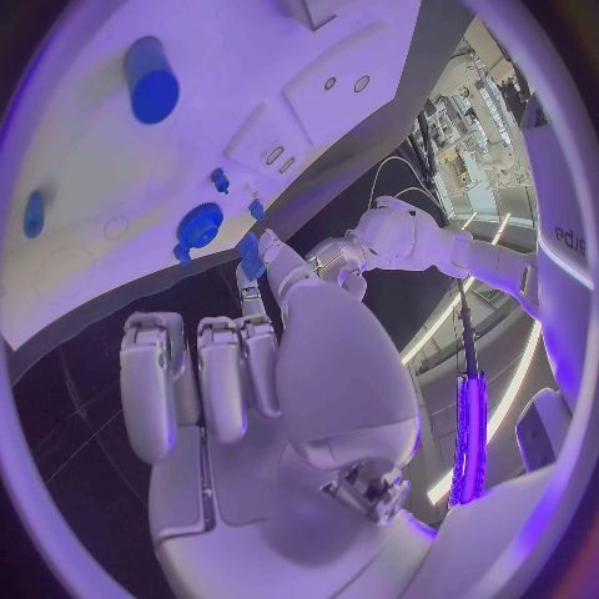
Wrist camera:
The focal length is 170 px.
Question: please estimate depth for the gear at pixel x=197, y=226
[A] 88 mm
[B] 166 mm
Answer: B

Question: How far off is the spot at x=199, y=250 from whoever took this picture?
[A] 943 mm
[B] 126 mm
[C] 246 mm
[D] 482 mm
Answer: C

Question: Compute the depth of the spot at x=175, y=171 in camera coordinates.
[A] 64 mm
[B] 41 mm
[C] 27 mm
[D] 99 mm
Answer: D

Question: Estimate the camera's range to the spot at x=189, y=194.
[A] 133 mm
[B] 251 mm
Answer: A

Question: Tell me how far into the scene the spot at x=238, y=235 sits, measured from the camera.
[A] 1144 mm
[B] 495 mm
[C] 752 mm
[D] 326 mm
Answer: D

